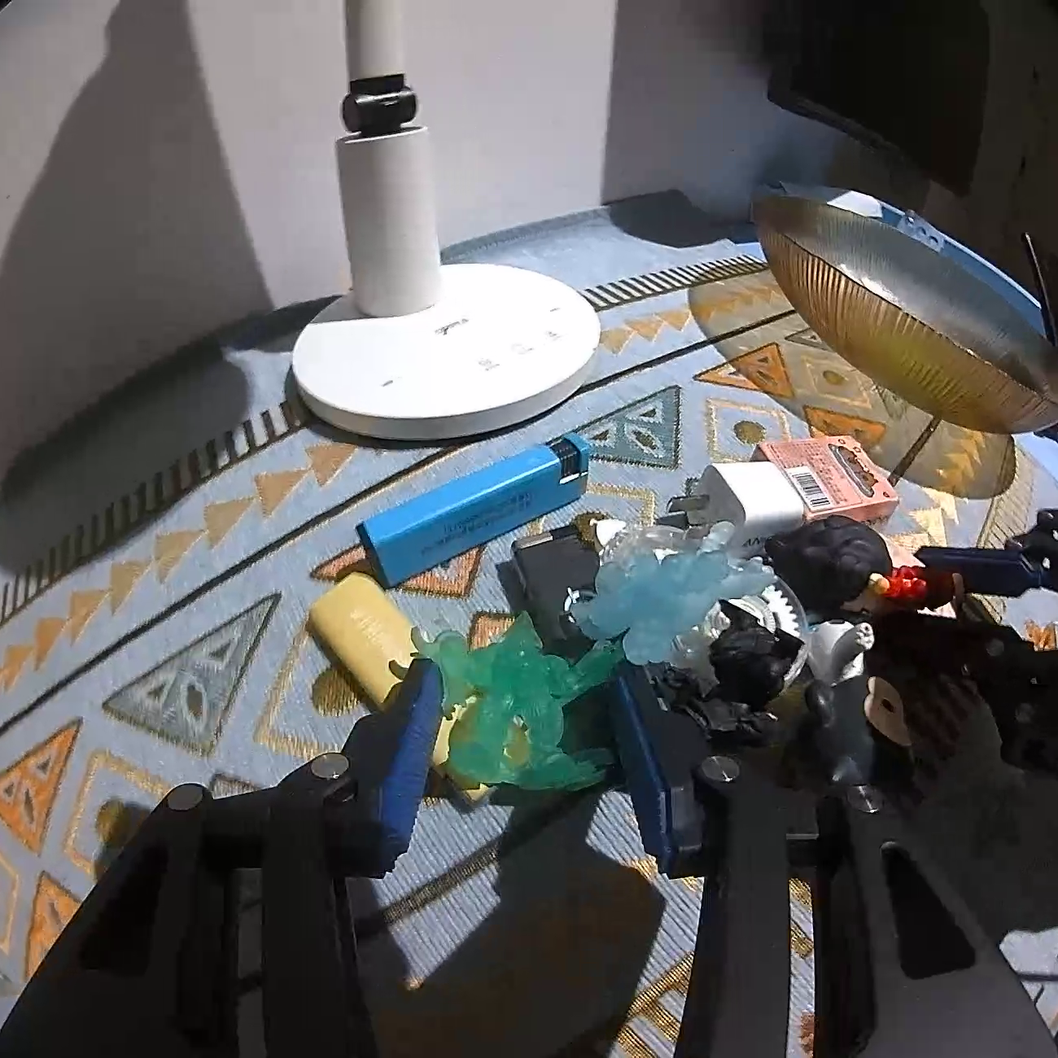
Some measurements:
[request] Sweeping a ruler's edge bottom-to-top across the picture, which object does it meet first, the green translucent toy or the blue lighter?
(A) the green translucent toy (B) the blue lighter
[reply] (A) the green translucent toy
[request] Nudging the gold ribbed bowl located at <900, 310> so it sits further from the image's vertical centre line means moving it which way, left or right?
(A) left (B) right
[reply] (B) right
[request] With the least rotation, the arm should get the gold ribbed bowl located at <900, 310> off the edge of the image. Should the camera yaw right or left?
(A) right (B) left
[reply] (B) left
